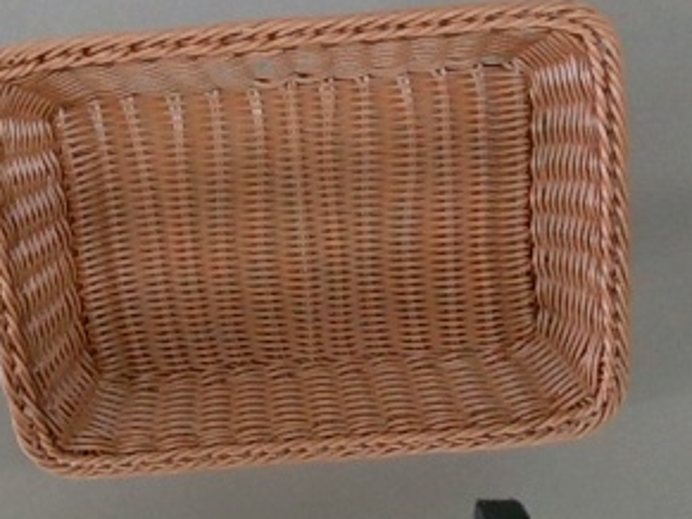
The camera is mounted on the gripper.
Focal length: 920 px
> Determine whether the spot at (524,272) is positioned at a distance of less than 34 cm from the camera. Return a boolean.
False
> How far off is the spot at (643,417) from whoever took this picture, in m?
Around 0.605 m.
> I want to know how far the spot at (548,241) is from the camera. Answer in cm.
About 55.1 cm from the camera.
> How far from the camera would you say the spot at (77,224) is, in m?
Roughly 0.533 m from the viewpoint.
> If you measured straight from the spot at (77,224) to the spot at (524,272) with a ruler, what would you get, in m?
Roughly 0.268 m in a straight line.
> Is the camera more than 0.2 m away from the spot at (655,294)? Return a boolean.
True
